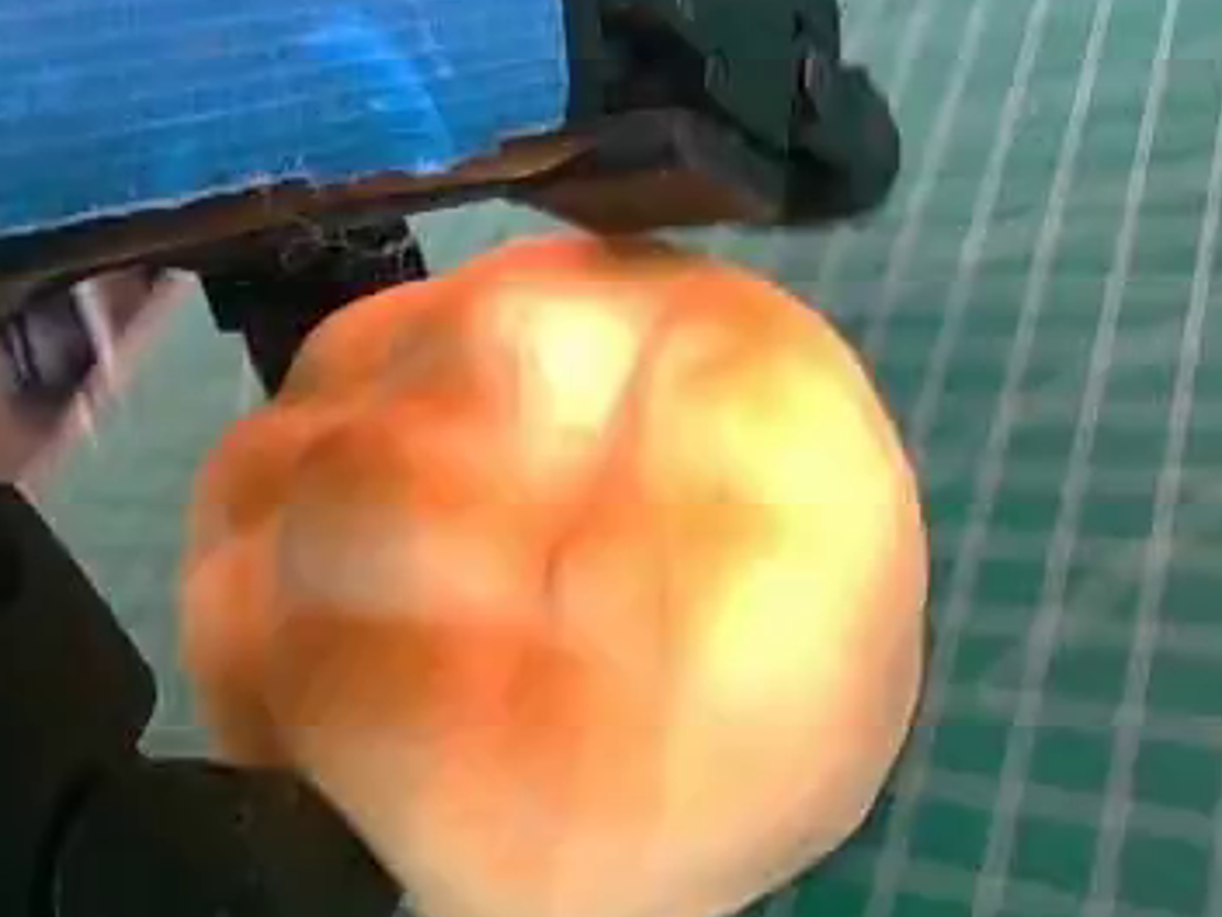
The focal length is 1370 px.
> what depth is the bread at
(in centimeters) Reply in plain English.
The distance from the camera to the bread is 11.3 cm.
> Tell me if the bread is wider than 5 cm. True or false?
true
